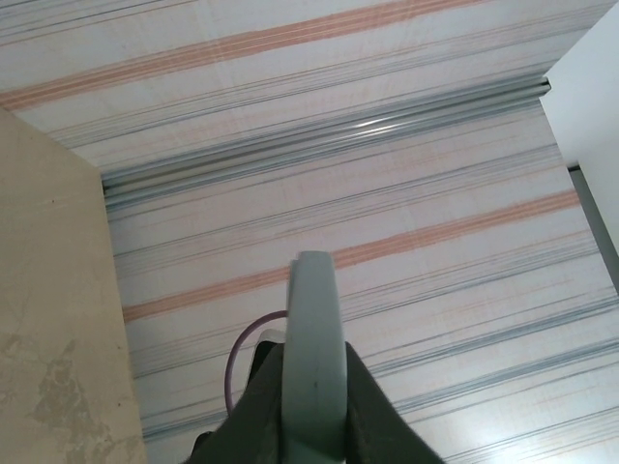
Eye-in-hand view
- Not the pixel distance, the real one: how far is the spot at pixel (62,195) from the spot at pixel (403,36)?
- 568 mm
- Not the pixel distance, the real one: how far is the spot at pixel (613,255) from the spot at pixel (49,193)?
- 2622 mm
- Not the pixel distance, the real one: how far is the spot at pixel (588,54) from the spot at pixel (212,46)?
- 1207 mm
